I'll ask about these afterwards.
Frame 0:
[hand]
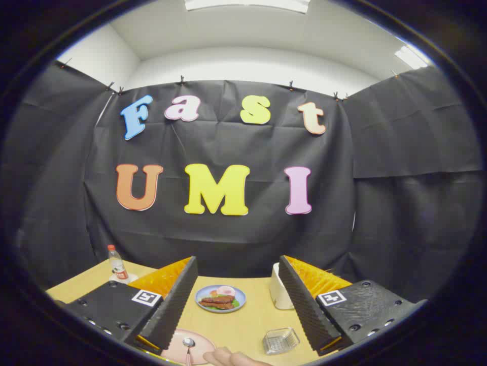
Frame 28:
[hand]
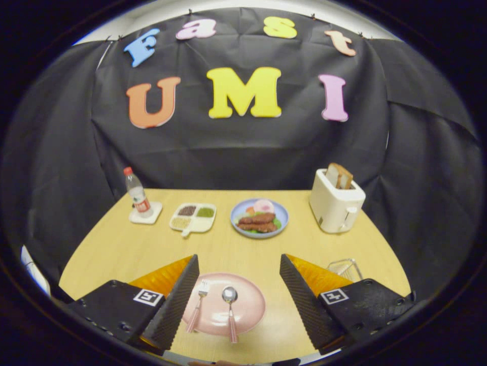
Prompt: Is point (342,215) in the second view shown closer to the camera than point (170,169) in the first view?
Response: Yes

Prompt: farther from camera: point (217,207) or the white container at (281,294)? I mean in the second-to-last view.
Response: Point (217,207)

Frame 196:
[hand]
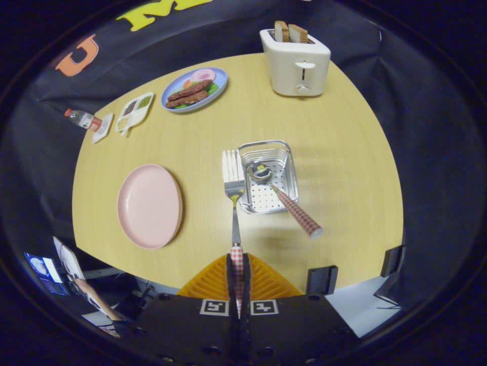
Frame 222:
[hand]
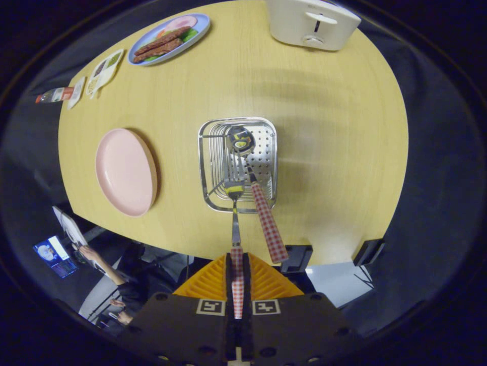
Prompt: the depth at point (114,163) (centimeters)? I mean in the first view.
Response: 78 cm

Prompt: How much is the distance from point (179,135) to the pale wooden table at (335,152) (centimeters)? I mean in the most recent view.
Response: 25 cm

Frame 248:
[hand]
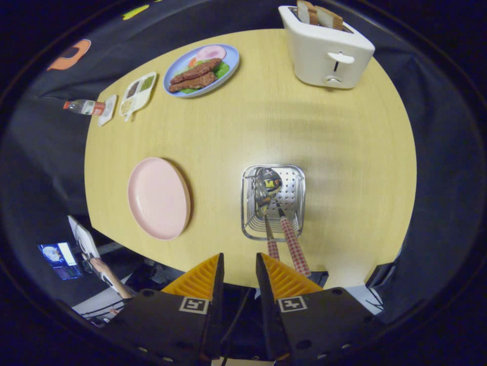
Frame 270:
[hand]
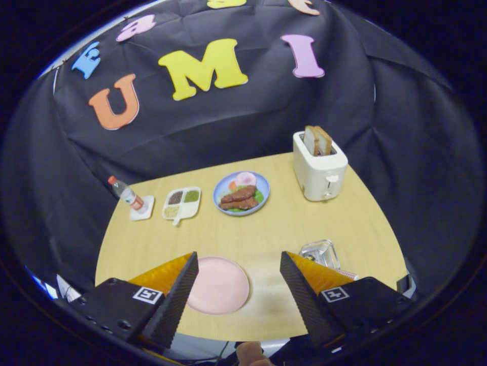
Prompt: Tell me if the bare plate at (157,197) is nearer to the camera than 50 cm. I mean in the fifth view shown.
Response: Yes

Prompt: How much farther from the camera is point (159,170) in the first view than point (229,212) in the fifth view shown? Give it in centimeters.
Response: 51 cm

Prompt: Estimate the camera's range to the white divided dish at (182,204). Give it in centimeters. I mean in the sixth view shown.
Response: 58 cm

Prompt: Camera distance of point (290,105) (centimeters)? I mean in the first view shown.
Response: 95 cm

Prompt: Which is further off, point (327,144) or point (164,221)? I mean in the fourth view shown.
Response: Point (164,221)

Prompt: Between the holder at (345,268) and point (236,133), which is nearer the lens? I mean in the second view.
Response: The holder at (345,268)

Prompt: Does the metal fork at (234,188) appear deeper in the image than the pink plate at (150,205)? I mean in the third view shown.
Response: No

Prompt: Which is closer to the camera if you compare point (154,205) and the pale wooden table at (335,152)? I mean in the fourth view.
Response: The pale wooden table at (335,152)

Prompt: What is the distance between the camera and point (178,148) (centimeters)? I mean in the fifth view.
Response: 33 cm

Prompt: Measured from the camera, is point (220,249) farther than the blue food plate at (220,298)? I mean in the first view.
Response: Yes

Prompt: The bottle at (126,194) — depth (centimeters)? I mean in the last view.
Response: 50 cm

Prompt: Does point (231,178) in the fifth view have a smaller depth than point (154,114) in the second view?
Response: Yes

